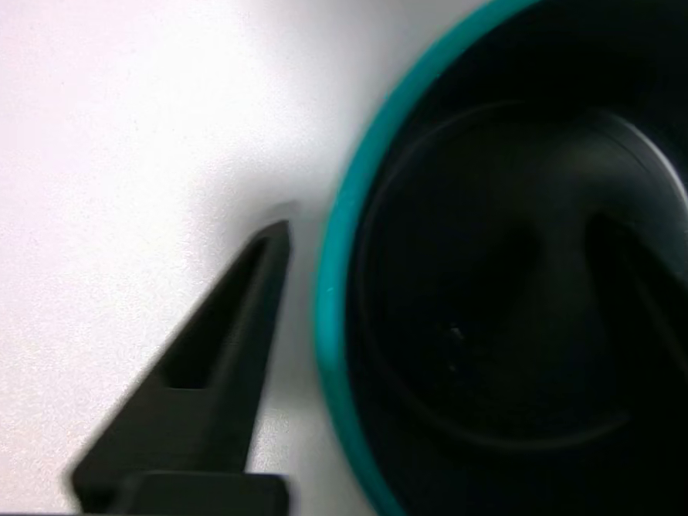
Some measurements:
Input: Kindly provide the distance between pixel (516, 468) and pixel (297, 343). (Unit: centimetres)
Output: Around 7.1 centimeters
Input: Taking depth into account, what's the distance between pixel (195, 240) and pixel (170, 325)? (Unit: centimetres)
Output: Around 2.4 centimeters
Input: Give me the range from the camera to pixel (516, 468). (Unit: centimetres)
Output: Around 13.6 centimeters
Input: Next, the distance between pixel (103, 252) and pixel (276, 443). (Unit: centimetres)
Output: Around 6.9 centimeters
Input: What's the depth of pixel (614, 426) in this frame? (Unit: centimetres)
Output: Around 14.3 centimeters
